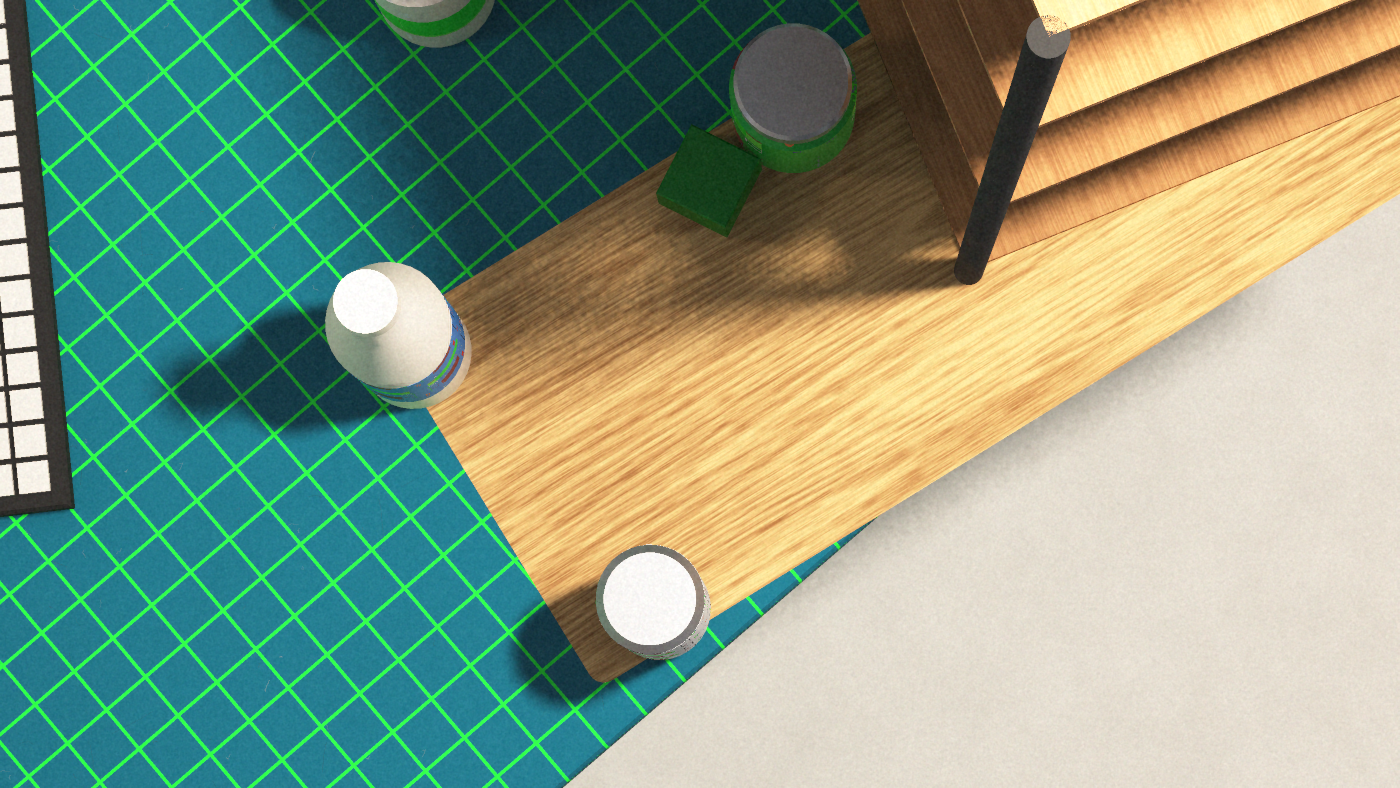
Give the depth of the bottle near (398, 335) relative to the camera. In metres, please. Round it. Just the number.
1.9
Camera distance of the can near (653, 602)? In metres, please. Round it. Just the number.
1.9
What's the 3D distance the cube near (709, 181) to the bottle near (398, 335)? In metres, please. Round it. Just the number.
0.2
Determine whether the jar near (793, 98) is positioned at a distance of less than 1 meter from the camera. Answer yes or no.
No
